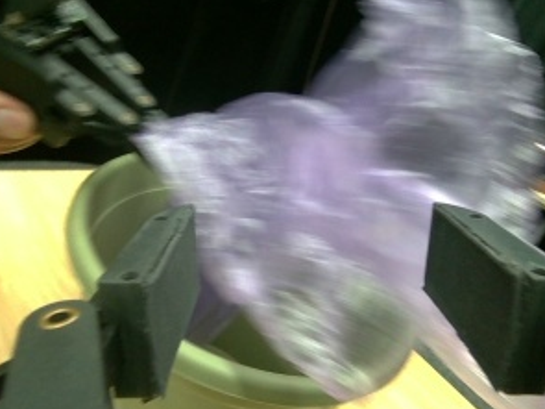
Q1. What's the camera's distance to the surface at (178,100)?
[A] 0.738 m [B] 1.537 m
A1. B

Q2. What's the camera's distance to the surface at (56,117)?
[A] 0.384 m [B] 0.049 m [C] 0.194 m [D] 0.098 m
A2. C

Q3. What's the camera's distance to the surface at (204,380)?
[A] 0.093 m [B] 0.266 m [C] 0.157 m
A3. C

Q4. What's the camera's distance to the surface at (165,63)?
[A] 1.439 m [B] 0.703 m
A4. A

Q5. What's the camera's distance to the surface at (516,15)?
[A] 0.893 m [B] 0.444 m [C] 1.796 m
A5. C

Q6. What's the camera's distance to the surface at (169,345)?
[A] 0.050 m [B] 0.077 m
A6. B

